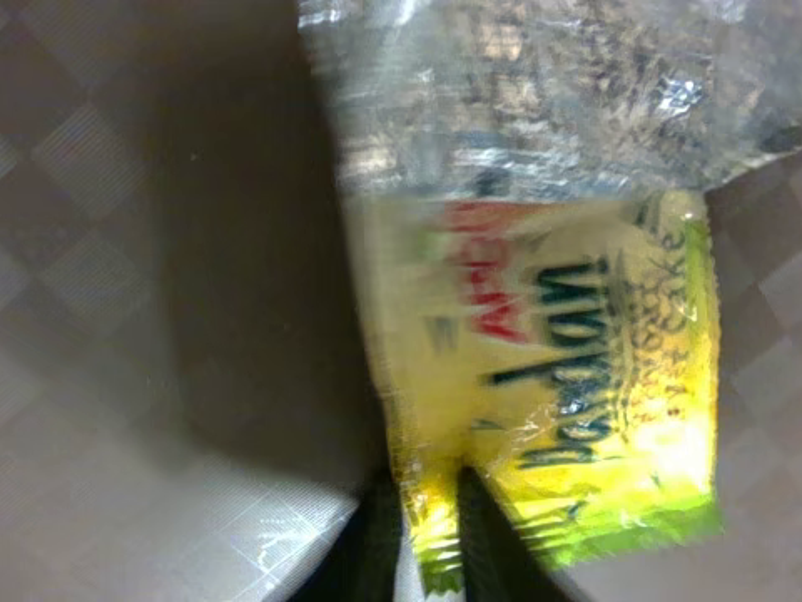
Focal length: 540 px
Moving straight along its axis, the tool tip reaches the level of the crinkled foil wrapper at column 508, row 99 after 1 centimetre.
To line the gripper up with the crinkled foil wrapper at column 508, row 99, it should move 1 centimetre to the right and 6 centimetres up.
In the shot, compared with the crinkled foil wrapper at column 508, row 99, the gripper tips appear lower.
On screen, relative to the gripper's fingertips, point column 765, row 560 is lower.
